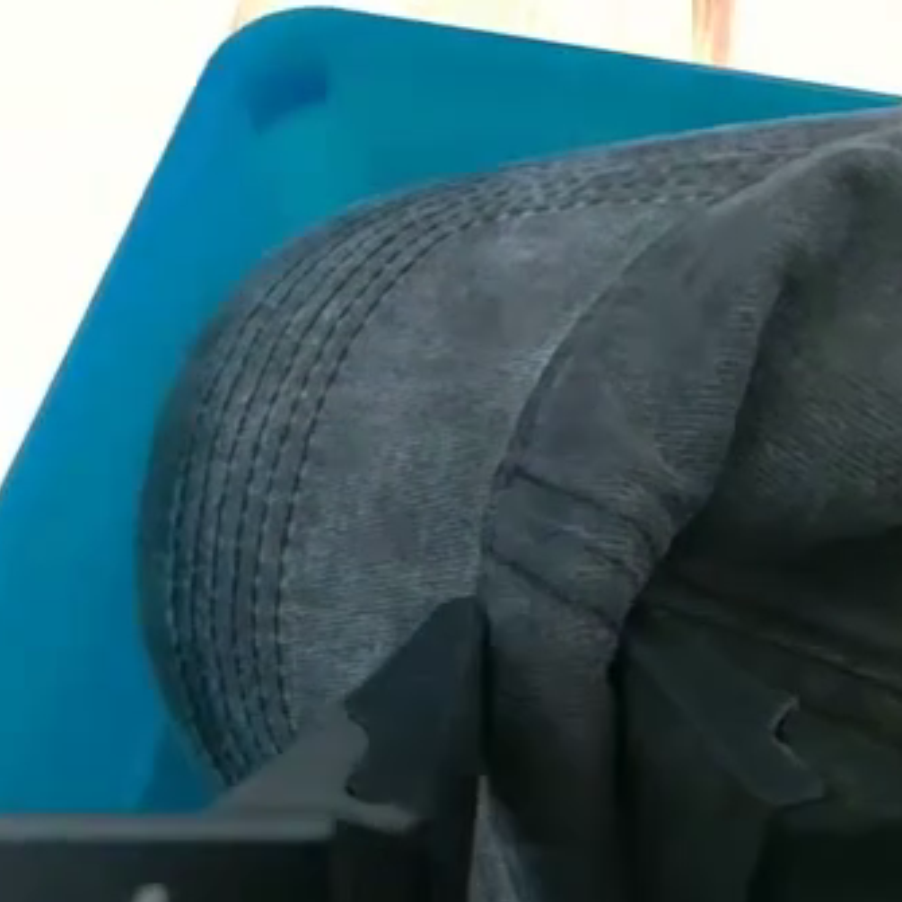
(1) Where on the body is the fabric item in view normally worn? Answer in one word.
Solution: Head
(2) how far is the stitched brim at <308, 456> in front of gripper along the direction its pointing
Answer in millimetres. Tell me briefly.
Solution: 14 mm from the fingertips.
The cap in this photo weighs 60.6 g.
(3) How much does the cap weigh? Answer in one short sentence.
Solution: The cap weighs 60.6 g.
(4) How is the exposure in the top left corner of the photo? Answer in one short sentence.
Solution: The top left corner is very bright and washed out.
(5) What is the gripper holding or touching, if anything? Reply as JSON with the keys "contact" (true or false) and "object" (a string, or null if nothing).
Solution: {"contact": true, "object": "grey cap"}
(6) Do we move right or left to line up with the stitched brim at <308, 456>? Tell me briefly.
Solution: The stitched brim at <308, 456>? left.
